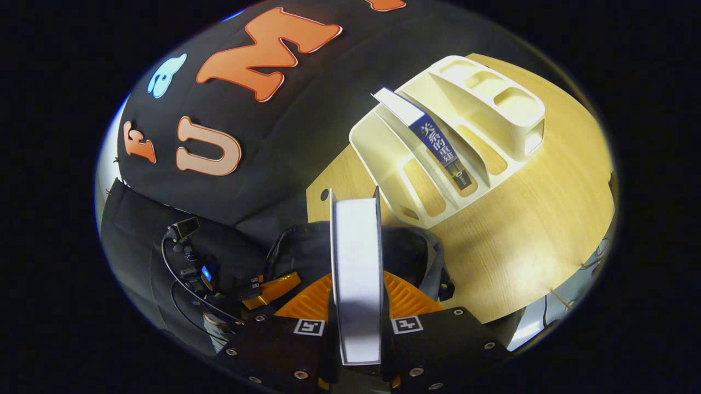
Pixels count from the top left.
Seen from the camera, which is farther off, the spot at x=391, y=174 or the spot at x=493, y=263? Of the pair the spot at x=391, y=174 and the spot at x=493, y=263, the one farther out is the spot at x=391, y=174.
Which is closer to where the photo was taken from, the spot at x=340, y=294 or the spot at x=424, y=155? Of the two, the spot at x=340, y=294 and the spot at x=424, y=155, the one nearest the camera is the spot at x=340, y=294.
From where this photo was taken, how far away is the spot at x=238, y=221, in cm? Round it. The estimated depth of the spot at x=238, y=221 from the camera is 90 centimetres.
Is the distance from the camera to the spot at x=238, y=219 smaller than the distance from the camera to the spot at x=210, y=226? Write 1 for yes and 0 for no. 0
